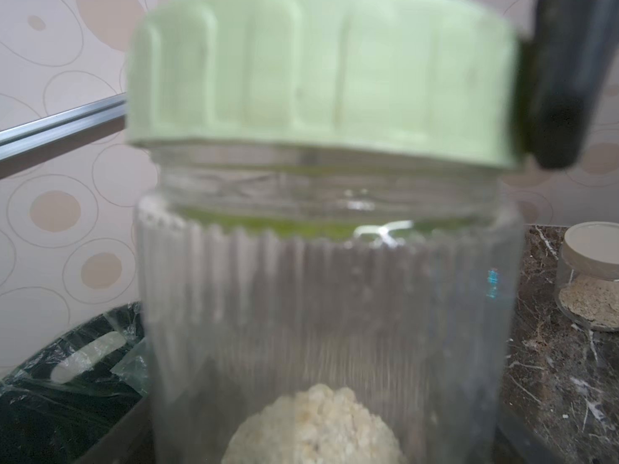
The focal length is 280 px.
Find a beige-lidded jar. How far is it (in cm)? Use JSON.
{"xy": [605, 269], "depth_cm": 32.6}
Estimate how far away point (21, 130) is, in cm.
37.1
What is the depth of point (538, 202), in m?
0.596
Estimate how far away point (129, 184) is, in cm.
51.0
